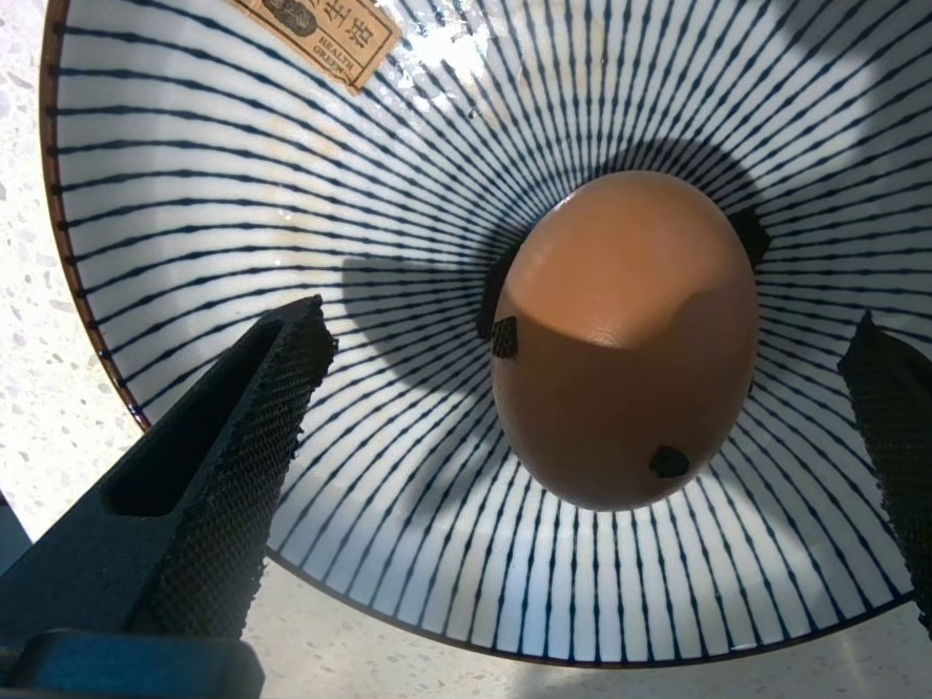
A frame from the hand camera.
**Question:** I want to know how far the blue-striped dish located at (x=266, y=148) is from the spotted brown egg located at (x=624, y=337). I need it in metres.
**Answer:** Just about 0.074 metres.

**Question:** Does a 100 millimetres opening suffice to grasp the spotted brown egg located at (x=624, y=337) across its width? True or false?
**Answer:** true

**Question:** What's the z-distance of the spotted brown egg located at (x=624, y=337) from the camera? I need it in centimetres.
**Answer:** Around 9.6 centimetres.

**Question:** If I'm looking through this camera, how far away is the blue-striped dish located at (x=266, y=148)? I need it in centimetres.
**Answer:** The depth is 12.1 centimetres.

